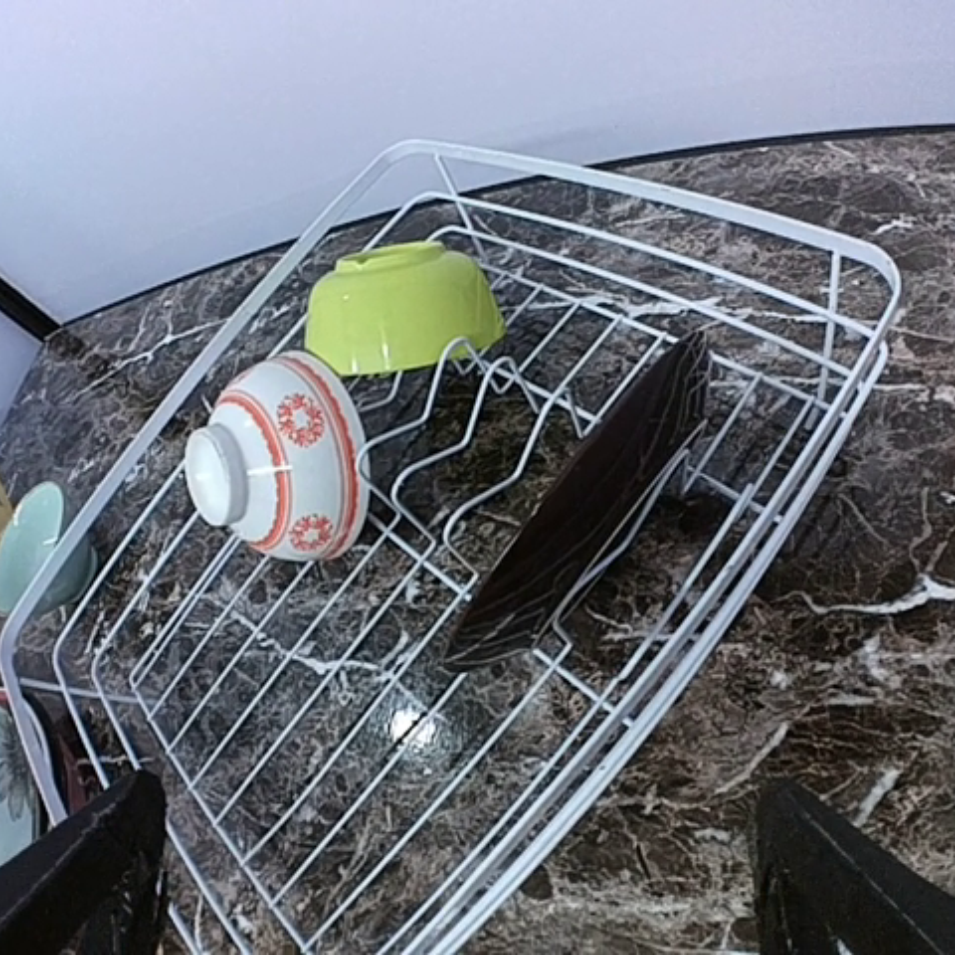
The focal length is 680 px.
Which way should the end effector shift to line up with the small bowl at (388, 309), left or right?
I'm going with left.
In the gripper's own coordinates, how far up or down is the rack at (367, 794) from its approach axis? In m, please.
It's 0.20 m down in the gripper's frame.
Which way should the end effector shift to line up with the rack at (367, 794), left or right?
I'm going with left.
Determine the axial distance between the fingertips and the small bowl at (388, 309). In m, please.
Approximately 0.27 m.
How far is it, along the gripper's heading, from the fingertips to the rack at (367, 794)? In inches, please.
6 in in the pointing direction.
